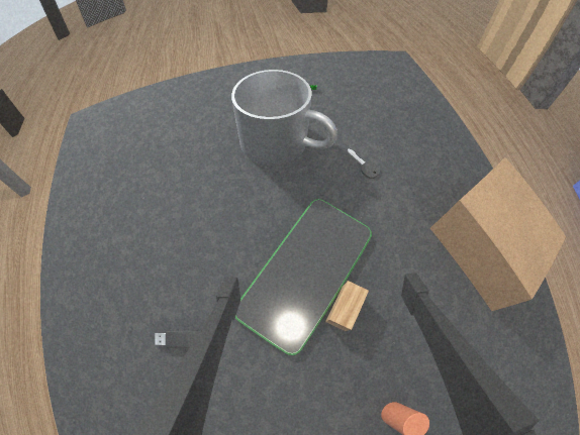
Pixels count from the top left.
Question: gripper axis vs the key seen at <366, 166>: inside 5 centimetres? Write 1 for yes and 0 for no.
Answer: 0

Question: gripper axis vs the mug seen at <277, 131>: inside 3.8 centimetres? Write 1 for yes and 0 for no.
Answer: 0

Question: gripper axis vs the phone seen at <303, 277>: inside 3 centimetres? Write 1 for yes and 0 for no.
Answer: 0

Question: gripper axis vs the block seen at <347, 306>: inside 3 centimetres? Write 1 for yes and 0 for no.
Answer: 0

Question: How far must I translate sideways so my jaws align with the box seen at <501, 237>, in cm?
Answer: Close to 18.3 centimetres right.

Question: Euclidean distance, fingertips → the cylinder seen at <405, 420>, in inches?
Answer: roughly 5.5 inches

